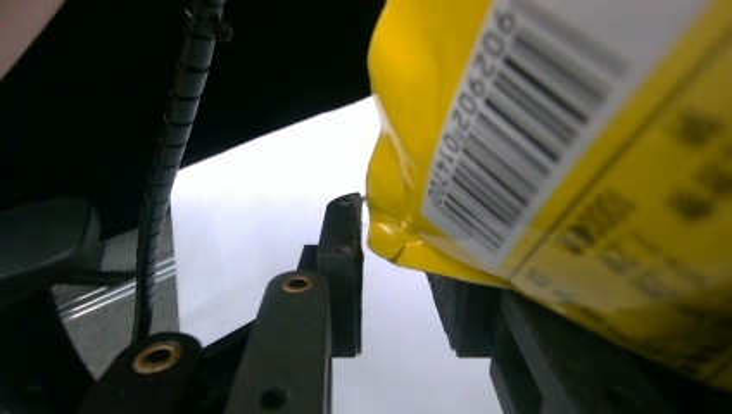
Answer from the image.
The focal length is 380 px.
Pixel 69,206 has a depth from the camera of 271 millimetres.
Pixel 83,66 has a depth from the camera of 883 millimetres.
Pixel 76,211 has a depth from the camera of 268 millimetres.
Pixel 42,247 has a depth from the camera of 243 millimetres.
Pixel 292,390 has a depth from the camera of 50 millimetres.
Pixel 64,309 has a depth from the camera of 1173 millimetres.
